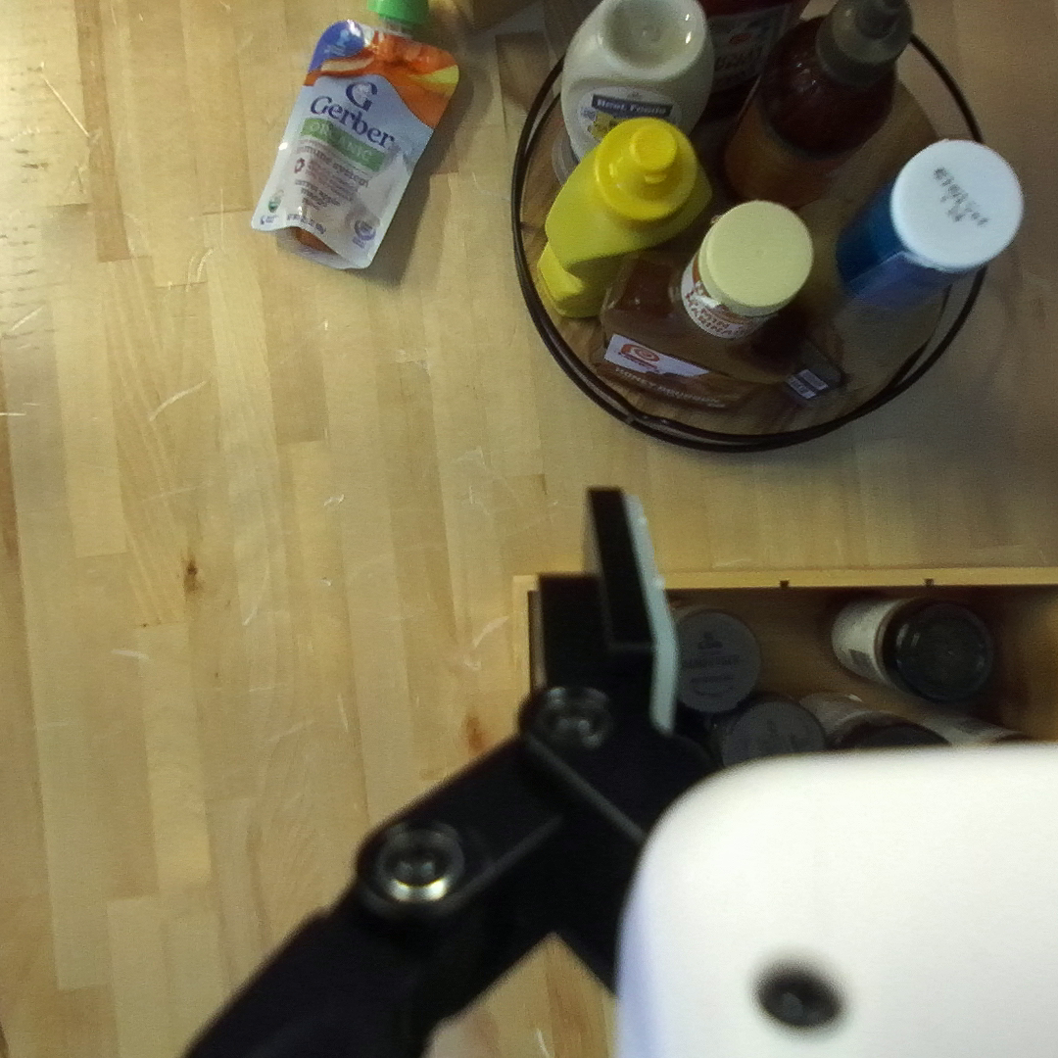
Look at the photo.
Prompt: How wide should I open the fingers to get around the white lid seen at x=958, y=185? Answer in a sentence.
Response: The span of the white lid seen at x=958, y=185 from edge to edge is 42 mm.

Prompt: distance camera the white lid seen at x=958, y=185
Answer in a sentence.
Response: From the viewpoint of this photo, the white lid seen at x=958, y=185 is 320 mm away.

